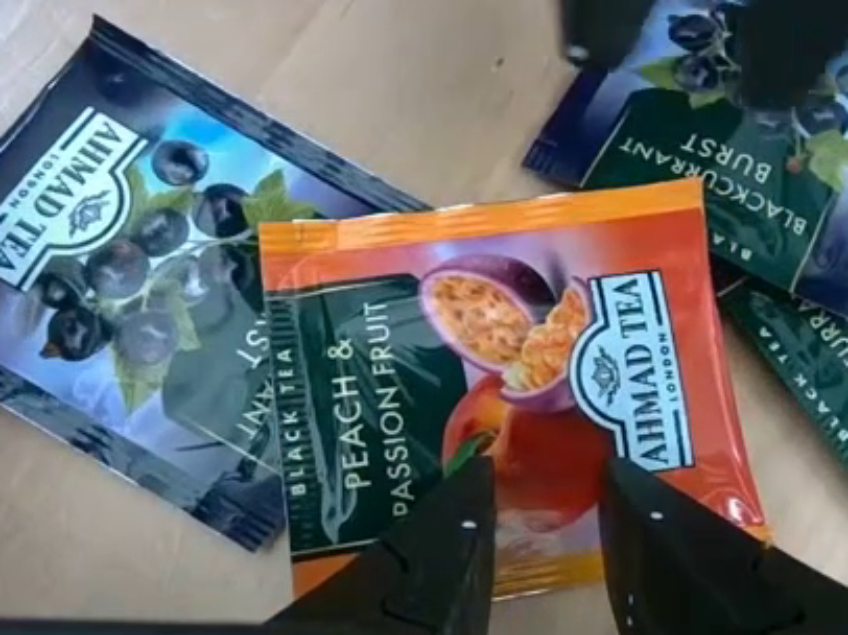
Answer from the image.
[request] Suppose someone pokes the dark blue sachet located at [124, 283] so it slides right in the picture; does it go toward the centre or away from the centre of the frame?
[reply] Toward the centre
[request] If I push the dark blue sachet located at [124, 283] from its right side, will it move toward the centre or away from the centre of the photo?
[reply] Away from the centre
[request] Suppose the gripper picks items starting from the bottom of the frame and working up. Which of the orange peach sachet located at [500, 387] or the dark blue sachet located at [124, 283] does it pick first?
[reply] The orange peach sachet
